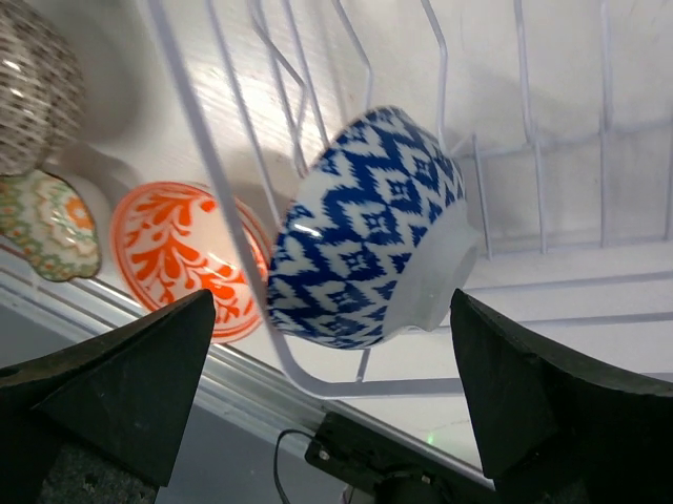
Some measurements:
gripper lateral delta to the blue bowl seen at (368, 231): 13 mm right
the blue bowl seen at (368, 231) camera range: 144 mm
